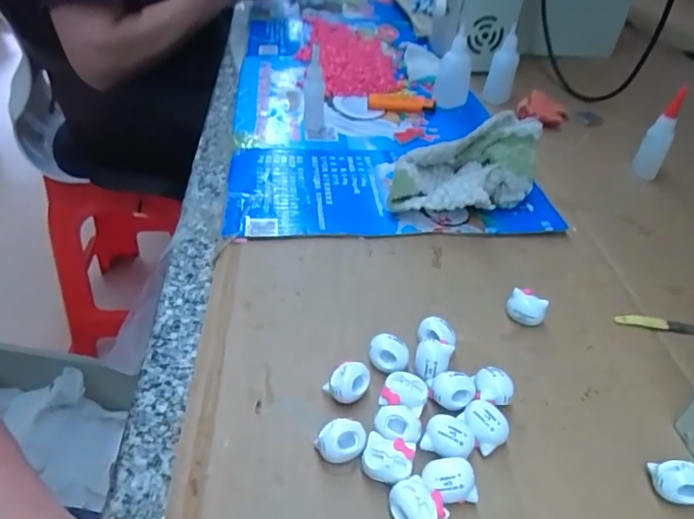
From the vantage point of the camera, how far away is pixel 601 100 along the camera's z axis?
652mm

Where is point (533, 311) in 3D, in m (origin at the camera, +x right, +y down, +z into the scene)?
(0.127, 0.036, 0.356)

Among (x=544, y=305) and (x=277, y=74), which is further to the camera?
(x=277, y=74)

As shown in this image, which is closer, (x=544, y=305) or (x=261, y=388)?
(x=261, y=388)

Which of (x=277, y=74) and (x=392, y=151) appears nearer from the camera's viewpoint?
(x=392, y=151)

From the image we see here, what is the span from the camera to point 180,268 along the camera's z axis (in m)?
0.40

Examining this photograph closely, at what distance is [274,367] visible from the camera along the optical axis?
0.33m

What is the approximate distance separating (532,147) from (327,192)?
18.5 centimetres

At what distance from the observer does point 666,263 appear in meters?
0.42

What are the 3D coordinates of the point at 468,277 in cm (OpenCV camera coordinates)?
(9.2, 1.4, 39.7)

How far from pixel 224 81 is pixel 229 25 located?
0.22 meters

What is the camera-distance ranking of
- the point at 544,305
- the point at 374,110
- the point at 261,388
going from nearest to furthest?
the point at 261,388 < the point at 544,305 < the point at 374,110

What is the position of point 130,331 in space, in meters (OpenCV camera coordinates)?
(-0.205, 0.068, 0.493)

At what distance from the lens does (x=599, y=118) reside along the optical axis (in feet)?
2.06

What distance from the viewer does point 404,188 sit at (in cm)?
44.2

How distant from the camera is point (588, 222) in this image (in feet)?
1.53

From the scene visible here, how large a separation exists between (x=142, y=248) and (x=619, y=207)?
4.208 feet

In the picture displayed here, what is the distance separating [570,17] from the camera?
0.80 meters

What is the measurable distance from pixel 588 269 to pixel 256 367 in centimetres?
26.4

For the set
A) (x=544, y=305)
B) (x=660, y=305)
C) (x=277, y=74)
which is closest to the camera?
(x=544, y=305)

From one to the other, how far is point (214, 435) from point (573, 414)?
0.21 meters

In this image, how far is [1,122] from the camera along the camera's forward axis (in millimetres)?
2256

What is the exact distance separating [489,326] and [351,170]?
21.7cm
